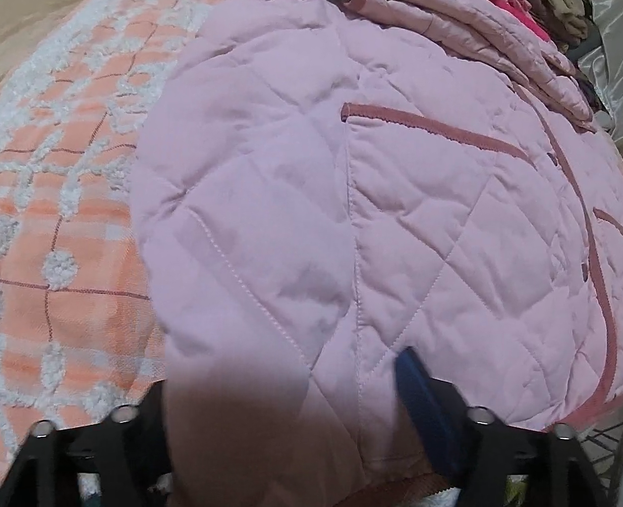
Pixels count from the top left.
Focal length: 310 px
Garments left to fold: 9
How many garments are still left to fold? There are 9 garments left to fold.
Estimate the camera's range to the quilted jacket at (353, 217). 4.7 inches.
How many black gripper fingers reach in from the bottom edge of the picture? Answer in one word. Two
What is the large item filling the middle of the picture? It is a pale pink quilted jacket with darker pink trim.
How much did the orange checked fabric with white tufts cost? I can't tell its price from the photo.
